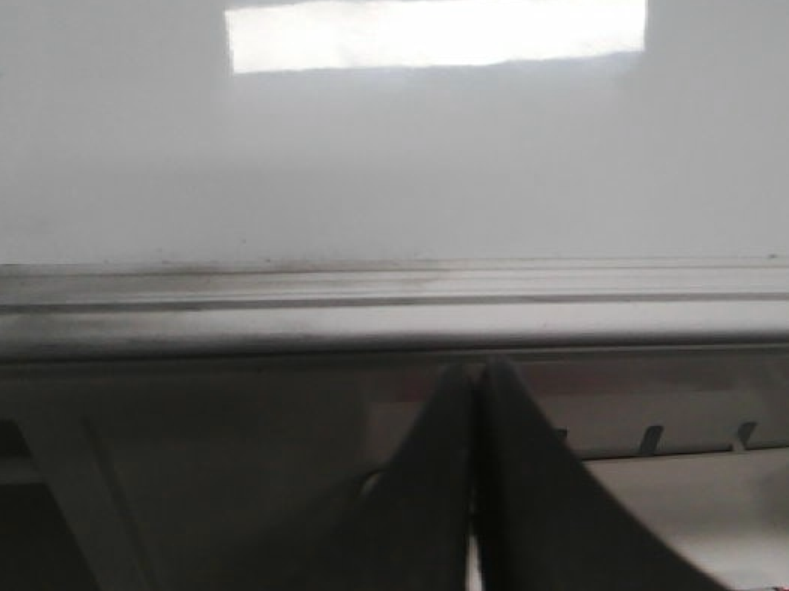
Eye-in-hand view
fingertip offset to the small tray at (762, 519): right: 0.124m, down: 0.165m, forward: 0.155m
